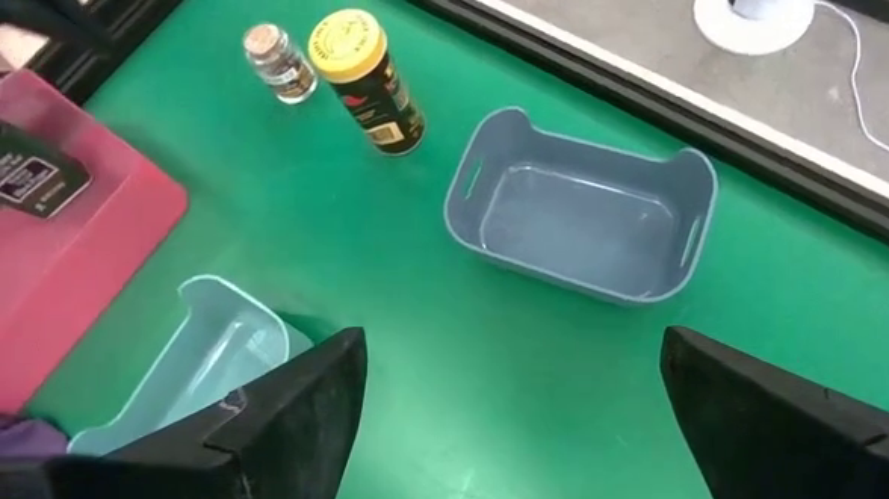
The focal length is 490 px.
Horizontal and vertical move so the jaws point at the small pinkish-topped jar?
[A] right 18 cm and up 8 cm [B] left 18 cm and down 8 cm [C] left 18 cm and up 8 cm [D] right 18 cm and down 8 cm
Answer: C
In the approach direction, what's the distance between the fingertips and the small pinkish-topped jar?
[A] 33 cm [B] 4 cm [C] 9 cm [D] 17 cm
Answer: A
